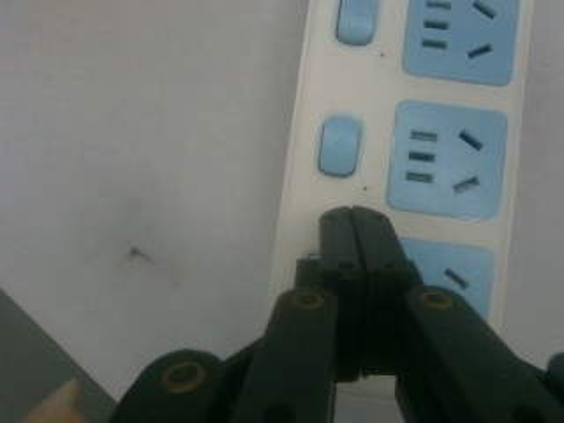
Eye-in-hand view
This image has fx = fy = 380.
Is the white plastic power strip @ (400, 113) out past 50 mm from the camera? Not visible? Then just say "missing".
yes
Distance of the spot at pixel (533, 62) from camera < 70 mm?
no
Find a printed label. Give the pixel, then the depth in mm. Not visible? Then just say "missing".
missing
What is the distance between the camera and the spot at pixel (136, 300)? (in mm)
149 mm
